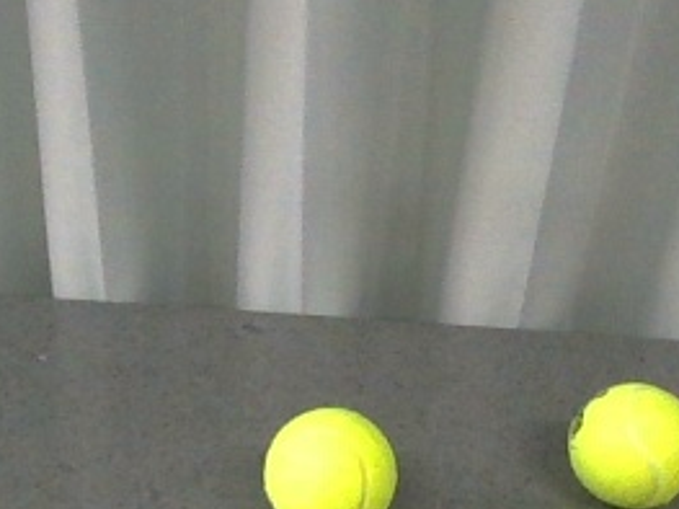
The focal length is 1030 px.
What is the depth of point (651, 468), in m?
0.539
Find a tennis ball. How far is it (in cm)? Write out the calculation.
Position in the image: (331, 461)
Opposite edges: (264, 475), (396, 475)
Size in the image = 396 − 264 = 132 px
Physical size ≈ 6.6 cm
Distance from the camera = focal length × physical size ÷ size in the image = 1030 × 6.6 ÷ 132 = 51.5 cm
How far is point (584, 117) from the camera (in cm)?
66.2
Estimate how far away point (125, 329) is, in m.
0.716
